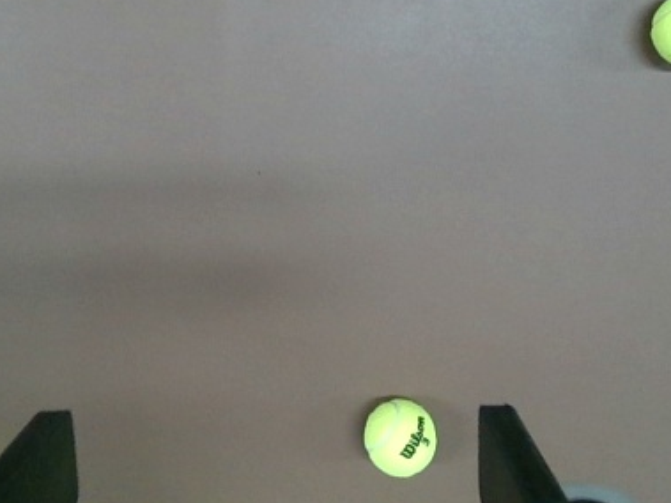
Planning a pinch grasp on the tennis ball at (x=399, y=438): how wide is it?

0.067 m

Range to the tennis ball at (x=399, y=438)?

0.621 m

